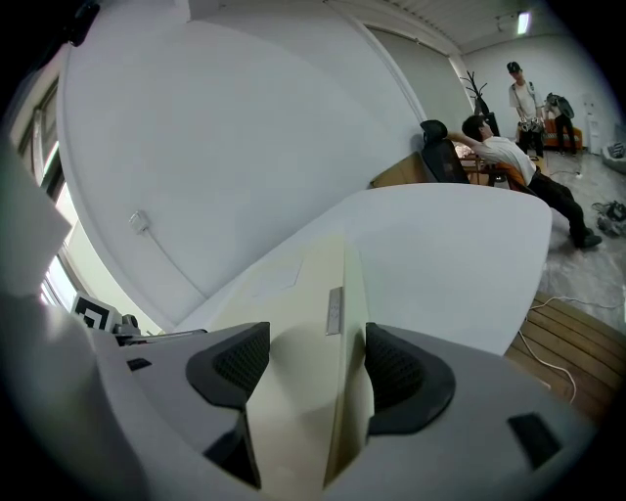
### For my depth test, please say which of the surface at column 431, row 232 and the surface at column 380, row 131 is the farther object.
the surface at column 380, row 131

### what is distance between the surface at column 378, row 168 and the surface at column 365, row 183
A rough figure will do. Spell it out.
fourteen centimetres

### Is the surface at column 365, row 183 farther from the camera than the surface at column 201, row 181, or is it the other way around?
the surface at column 365, row 183

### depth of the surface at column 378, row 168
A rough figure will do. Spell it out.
seventy-seven centimetres

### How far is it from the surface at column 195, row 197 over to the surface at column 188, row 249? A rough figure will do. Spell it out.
twenty-three centimetres

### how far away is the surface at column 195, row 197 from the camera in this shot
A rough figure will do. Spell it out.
fifty centimetres

